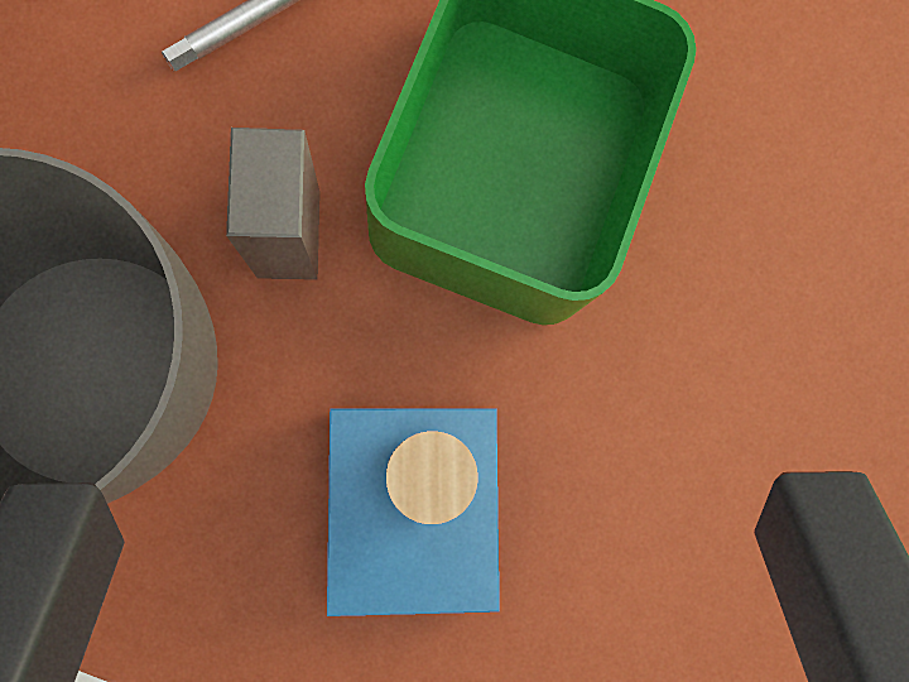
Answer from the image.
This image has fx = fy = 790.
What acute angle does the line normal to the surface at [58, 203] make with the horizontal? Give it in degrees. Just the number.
4

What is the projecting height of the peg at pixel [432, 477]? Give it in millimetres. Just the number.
22

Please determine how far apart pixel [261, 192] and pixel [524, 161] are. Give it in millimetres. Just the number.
109

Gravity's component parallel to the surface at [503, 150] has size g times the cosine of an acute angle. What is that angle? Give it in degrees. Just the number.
90

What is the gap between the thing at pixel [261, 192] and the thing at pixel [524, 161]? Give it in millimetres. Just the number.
18

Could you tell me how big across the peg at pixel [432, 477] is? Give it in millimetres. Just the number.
27

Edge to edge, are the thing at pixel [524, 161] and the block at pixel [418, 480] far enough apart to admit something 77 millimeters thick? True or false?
false

